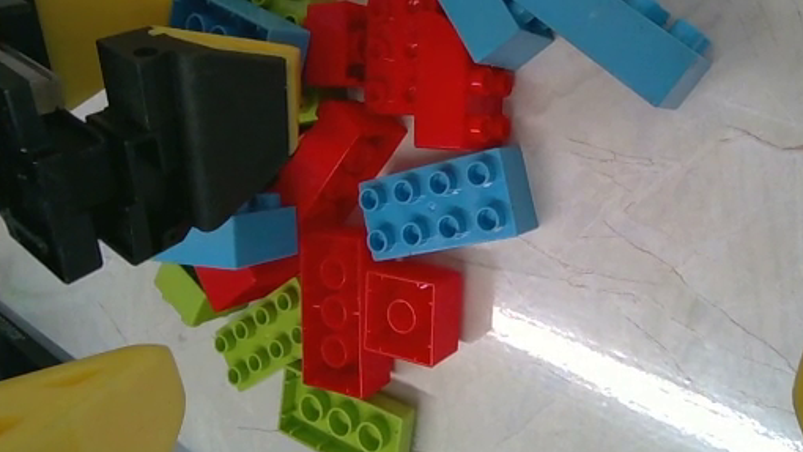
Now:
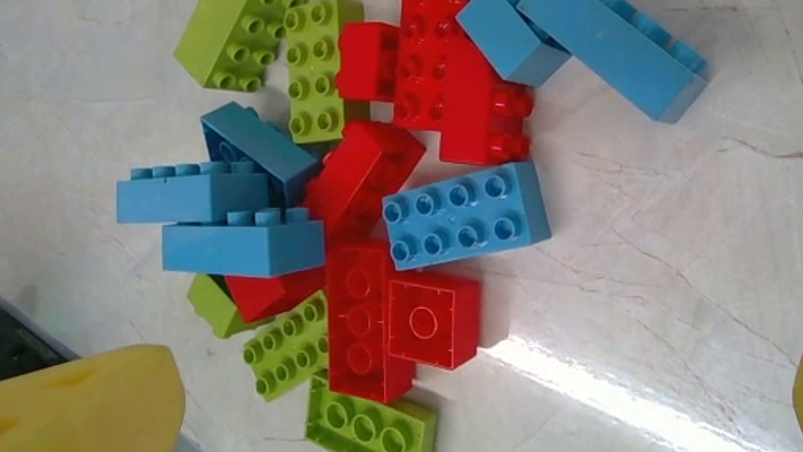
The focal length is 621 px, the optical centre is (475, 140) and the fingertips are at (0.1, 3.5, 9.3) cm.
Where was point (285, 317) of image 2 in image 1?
[258, 305]
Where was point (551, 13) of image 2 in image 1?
out of view
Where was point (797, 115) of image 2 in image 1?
out of view
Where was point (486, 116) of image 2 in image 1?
[462, 98]
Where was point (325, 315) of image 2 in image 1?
[299, 305]
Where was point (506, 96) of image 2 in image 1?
[482, 77]
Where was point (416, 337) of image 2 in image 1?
[394, 331]
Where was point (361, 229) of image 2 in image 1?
[337, 214]
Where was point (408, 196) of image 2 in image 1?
[386, 182]
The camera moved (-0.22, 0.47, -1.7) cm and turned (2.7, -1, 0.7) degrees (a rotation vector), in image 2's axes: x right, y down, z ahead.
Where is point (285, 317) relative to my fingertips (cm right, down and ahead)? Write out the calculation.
In image 1: (258, 305)
Lens distortion: small
Without the rotation = (258, 305) rotated by (-2.7, 1, -0.7) degrees = (269, 338)
Parallax in y = 338 - 317 = 21 px
Pixels from centre = 338 - 140 = 198 px
Depth = (focal length * move down - pixels from centre * move ahead) / parallax = (621 * 0.47 - 198 * (-1.7)) / 21 = (291.87 - (-336.6)) / 21 = 628.47 / 21 = 29.9 cm
Right of the camera = (x - centre x) * depth / focal length = (285 - 475) * 29.9 / 621 = -9.1 cm
Down from the camera = (y - centre y) * depth / focal length = (317 - 140) * 29.9 / 621 = 8.5 cm
Offset = (right, down, depth) - fingertips = (-9.1, 8.5, 29.9) - (0.1, 3.5, 9.3) = (-9.2, 5.0, 20.6) cm
Between the fingers? no
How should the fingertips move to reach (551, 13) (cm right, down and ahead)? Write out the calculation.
In image 1: out of view, so can't triangulate
Depth ≈ 21.1 cm
Right of the camera = (x - centre x) * depth / focal length = (551 - 475) * 21.1 / 621 = 2.6 cm
Down from the camera = (y - centre y) * depth / focal length = (13 - 140) * 21.1 / 621 = -4.3 cm
Offset = (right, down, depth) - fingertips = (2.6, -4.3, 21.1) - (0.1, 3.5, 9.3) = (2.5, -7.8, 11.8) cm
Between the fingers? no
